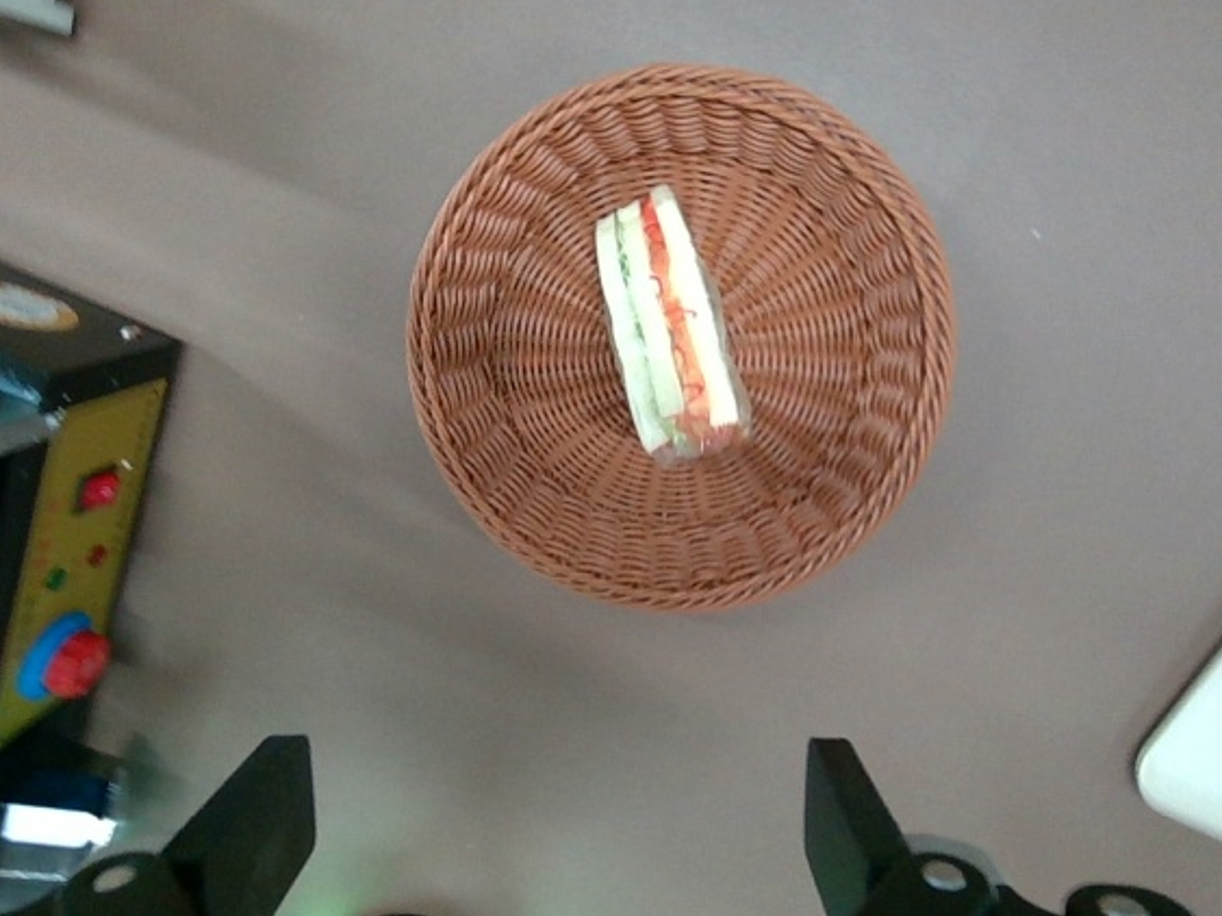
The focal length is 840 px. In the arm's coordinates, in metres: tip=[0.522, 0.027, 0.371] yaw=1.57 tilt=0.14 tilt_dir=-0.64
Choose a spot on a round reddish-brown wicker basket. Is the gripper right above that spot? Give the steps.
Round reddish-brown wicker basket: pixel (493, 448)
Going straight down, the gripper lands at: (640, 454)
Offset right in the picture ≈ -0.094 m
Offset up in the picture ≈ -0.024 m
Picture right, in the arm's axes = (cos(yaw), sin(yaw)) = (cos(1.57), sin(1.57)) = (0.001, 1.000)
Picture up, in the arm's axes = (-sin(yaw), cos(yaw)) = (-1.000, 0.001)
Move = offset right × picture right + offset up × picture up = -0.094 × (0.001, 1.000) + (-0.024) × (-1.000, 0.001) = (0.024, -0.094) m
New position = tip + move = (0.522, 0.027) + (0.024, -0.094) = (0.546, -0.067) m
Length of the move = √(0.024² + (-0.094)²) = 0.097 m
Lined up (within 0.02 m)? 0.097 ≥ 0.02, so no
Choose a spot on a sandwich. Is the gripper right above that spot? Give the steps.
Sandwich: pixel (671, 331)
Going straight down, the gripper lands at: (640, 454)
Offset right in the picture ≈ 0.013 m
Offset up in the picture ≈ 0.053 m
Picture right, in the arm's axes = (cos(yaw), sin(yaw)) = (cos(1.57), sin(1.57)) = (0.001, 1.000)
Picture up, in the arm's axes = (-sin(yaw), cos(yaw)) = (-1.000, 0.001)
Move = offset right × picture right + offset up × picture up = 0.013 × (0.001, 1.000) + 0.053 × (-1.000, 0.001) = (-0.053, 0.013) m
New position = tip + move = (0.522, 0.027) + (-0.053, 0.013) = (0.469, 0.040) m
Length of the move = √((-0.053)² + 0.013²) = 0.055 m
Lined up (within 0.02 m)? 0.055 ≥ 0.02, so no
